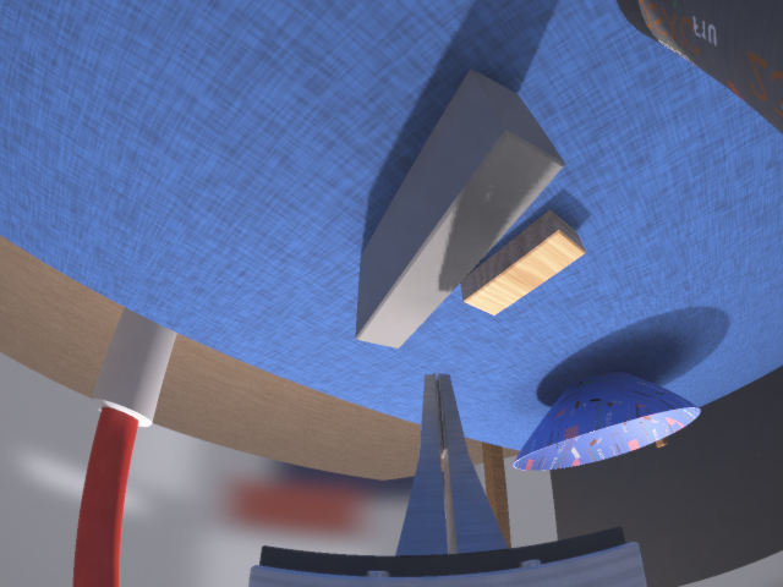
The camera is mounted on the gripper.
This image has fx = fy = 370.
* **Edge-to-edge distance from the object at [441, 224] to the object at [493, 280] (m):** 0.034 m
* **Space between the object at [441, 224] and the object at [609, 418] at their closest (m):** 0.176 m
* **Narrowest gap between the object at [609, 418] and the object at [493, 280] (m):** 0.131 m
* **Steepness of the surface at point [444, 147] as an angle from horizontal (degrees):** 90 degrees
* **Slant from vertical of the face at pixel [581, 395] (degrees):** 46 degrees
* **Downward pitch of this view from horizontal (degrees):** 37 degrees
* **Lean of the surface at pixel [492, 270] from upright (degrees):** 1 degree
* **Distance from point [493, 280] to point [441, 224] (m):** 0.078 m
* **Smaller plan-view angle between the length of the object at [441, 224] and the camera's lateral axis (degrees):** 66 degrees
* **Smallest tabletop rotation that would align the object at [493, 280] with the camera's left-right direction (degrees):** 56 degrees
